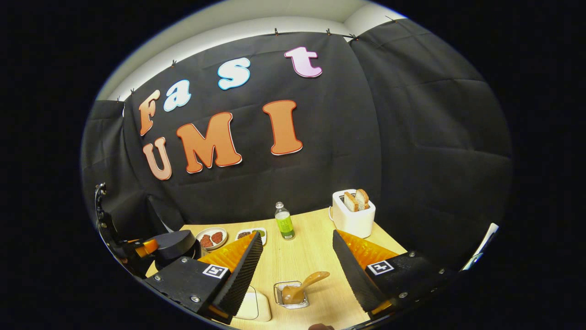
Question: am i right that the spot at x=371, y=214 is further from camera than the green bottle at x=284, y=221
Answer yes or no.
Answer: no

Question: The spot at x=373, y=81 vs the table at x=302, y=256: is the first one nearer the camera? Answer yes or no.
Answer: no

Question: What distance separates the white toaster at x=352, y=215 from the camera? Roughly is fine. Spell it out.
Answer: sixteen inches

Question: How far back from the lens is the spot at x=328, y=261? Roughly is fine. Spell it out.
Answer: fifteen inches

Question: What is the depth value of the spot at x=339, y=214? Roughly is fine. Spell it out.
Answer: twenty inches

